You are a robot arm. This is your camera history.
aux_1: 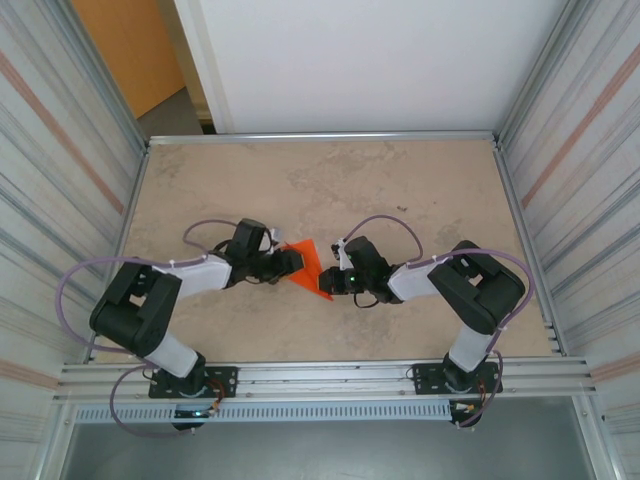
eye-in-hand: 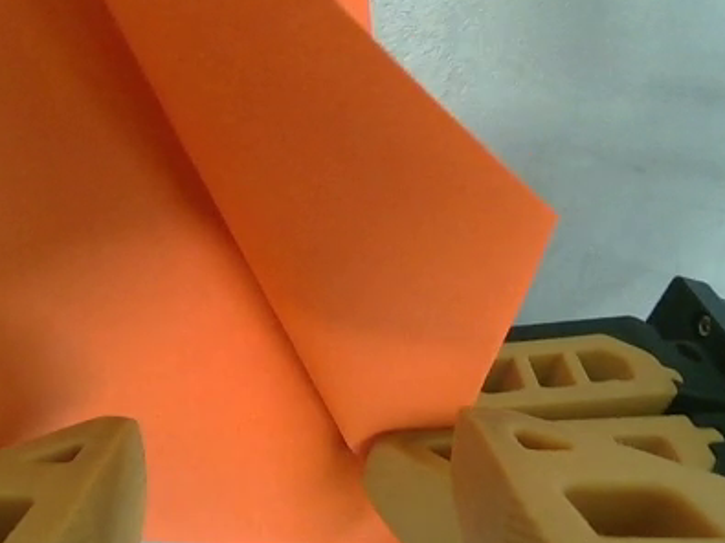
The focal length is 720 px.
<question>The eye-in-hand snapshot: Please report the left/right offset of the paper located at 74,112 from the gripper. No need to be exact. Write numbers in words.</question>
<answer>three centimetres left</answer>
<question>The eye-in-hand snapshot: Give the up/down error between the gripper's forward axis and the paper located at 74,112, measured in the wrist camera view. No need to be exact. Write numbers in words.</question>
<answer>four centimetres up</answer>
